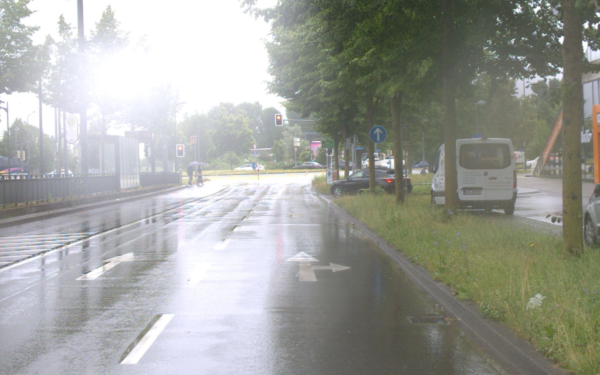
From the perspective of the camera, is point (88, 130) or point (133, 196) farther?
point (133, 196)

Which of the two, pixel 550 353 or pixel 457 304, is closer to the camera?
pixel 550 353

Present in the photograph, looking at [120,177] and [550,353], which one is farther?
[120,177]

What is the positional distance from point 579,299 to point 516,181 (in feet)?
80.5

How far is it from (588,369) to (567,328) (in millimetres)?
1086

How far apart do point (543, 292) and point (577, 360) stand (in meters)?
2.34

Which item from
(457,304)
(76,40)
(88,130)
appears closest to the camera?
(457,304)

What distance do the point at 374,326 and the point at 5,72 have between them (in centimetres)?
1462

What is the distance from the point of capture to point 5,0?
104 ft

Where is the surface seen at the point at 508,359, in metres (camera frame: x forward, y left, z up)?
(9.19, -1.69, -1.39)

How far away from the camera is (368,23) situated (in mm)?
23113

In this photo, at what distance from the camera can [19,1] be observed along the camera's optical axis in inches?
1275

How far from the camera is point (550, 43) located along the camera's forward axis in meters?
21.1

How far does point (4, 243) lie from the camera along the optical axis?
23505 millimetres

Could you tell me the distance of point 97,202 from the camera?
44.3 metres

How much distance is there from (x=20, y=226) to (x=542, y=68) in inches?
568

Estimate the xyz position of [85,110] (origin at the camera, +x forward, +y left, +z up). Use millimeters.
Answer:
(43277, 8219, 2913)

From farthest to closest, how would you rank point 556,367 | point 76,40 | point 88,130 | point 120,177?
point 120,177
point 88,130
point 76,40
point 556,367

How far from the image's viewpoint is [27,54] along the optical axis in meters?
32.4

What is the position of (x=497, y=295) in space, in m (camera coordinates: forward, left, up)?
(10.85, -1.89, -1.03)

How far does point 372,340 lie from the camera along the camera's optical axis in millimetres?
37994

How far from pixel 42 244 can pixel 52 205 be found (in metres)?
14.1

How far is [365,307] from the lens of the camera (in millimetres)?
37901
